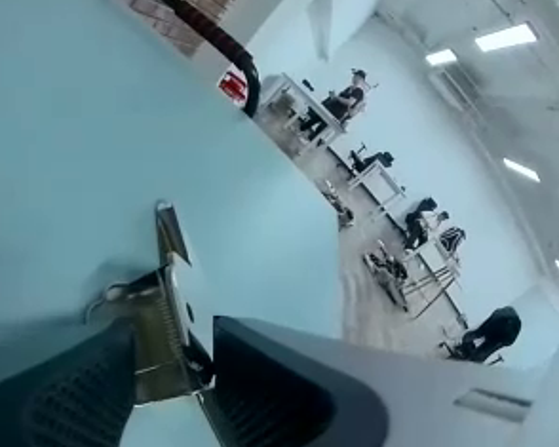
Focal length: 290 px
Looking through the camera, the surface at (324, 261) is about 0.4 m away.
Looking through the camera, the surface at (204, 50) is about 1.3 m away.
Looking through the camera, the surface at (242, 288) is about 0.2 m away.
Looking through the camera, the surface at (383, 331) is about 2.7 m away.
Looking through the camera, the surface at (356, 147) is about 5.9 m away.
